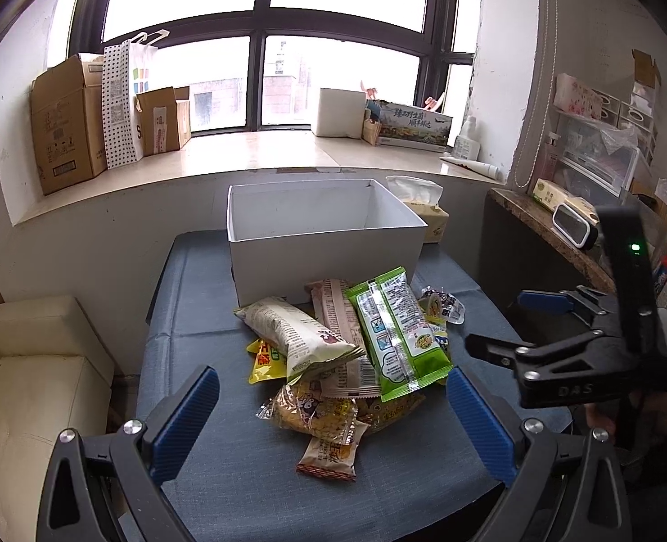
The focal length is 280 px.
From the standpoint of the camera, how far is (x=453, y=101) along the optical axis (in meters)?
0.916

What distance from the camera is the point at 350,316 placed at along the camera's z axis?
0.330 m

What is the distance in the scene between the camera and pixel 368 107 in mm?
842

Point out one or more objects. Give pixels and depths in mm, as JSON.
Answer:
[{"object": "brown counter", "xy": [548, 233], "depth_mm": 530}, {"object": "open white box", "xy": [321, 250], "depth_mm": 368}, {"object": "blue table", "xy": [232, 492], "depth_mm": 191}, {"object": "pinkish-brown packet", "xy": [335, 313], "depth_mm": 330}, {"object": "long green packet", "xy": [396, 331], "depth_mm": 287}, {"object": "cream packet", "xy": [294, 331], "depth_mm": 260}]

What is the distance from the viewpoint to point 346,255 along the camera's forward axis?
0.387 metres

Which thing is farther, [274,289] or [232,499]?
[274,289]

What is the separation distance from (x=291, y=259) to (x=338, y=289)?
73mm

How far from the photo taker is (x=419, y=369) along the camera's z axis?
25.7 centimetres

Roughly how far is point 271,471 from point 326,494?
0.197ft

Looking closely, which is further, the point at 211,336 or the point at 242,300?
the point at 242,300

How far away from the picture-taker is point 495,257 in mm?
924

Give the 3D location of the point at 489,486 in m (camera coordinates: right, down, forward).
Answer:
(0.178, 0.240, 0.202)

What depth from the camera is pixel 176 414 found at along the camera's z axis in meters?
0.072

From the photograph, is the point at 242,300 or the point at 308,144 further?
the point at 308,144

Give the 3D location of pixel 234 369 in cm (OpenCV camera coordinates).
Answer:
(-12.3, 12.0, 31.1)

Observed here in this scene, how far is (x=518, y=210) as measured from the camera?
2.029ft

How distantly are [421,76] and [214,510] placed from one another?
1443mm

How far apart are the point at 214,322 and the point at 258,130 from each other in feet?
2.835
